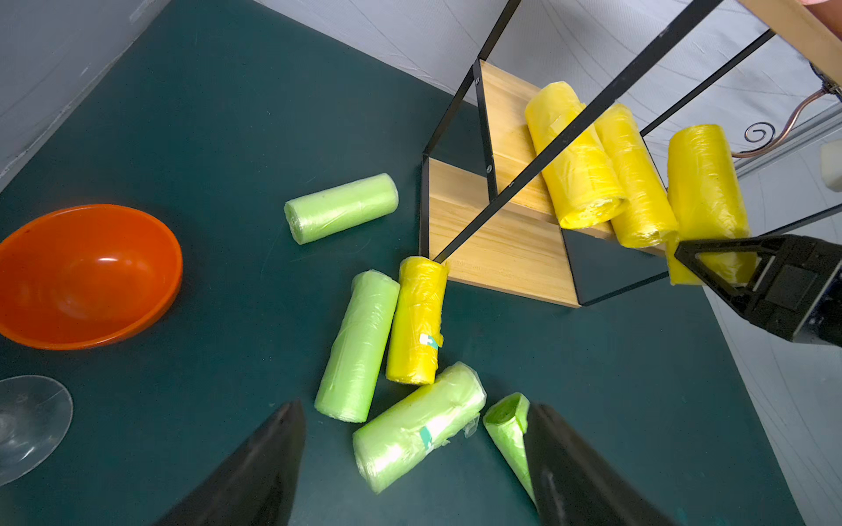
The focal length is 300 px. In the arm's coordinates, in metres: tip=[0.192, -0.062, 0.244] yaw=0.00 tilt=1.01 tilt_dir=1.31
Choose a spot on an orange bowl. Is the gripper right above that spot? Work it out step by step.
Orange bowl: at (92, 265)
Going straight down, the gripper lands at: (326, 424)
Offset right in the picture ≈ -0.215 m
Offset up in the picture ≈ 0.113 m
Picture right, in the arm's axes = (cos(yaw), sin(yaw)) = (cos(0.00), sin(0.00)) = (1.000, 0.000)
Picture up, in the arm's axes = (-sin(yaw), cos(yaw)) = (0.000, 1.000)
Move = offset right * picture right + offset up * picture up = -0.215 * (1.000, 0.000) + 0.113 * (0.000, 1.000) = (-0.215, 0.113) m
Target = tip + move = (0.192, -0.062) + (-0.215, 0.113) = (-0.023, 0.051) m
Distance to move = sqrt((-0.215)^2 + 0.113^2) = 0.243 m
Lined up (within 0.02 m)? 0.243 >= 0.02, so no
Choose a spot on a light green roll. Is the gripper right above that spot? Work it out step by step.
Light green roll: at (326, 212)
Going straight down, the gripper lands at: (326, 424)
Offset right in the picture ≈ -0.033 m
Offset up in the picture ≈ 0.202 m
Picture right, in the arm's axes = (cos(yaw), sin(yaw)) = (cos(0.00), sin(0.00)) = (1.000, 0.000)
Picture up, in the arm's axes = (-sin(yaw), cos(yaw)) = (0.000, 1.000)
Move = offset right * picture right + offset up * picture up = -0.033 * (1.000, 0.000) + 0.202 * (0.000, 1.000) = (-0.033, 0.202) m
Target = tip + move = (0.192, -0.062) + (-0.033, 0.202) = (0.159, 0.140) m
Distance to move = sqrt((-0.033)^2 + 0.202^2) = 0.205 m
Lined up (within 0.02 m)? 0.205 >= 0.02, so no
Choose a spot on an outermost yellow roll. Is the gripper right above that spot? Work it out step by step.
Outermost yellow roll: at (580, 178)
Going straight down, the gripper lands at: (326, 424)
Offset right in the picture ≈ 0.159 m
Offset up in the picture ≈ 0.169 m
Picture right, in the arm's axes = (cos(yaw), sin(yaw)) = (cos(0.00), sin(0.00)) = (1.000, 0.000)
Picture up, in the arm's axes = (-sin(yaw), cos(yaw)) = (0.000, 1.000)
Move = offset right * picture right + offset up * picture up = 0.159 * (1.000, 0.000) + 0.169 * (0.000, 1.000) = (0.159, 0.169) m
Target = tip + move = (0.192, -0.062) + (0.159, 0.169) = (0.351, 0.107) m
Distance to move = sqrt(0.159^2 + 0.169^2) = 0.232 m
Lined up (within 0.02 m)? 0.232 >= 0.02, so no
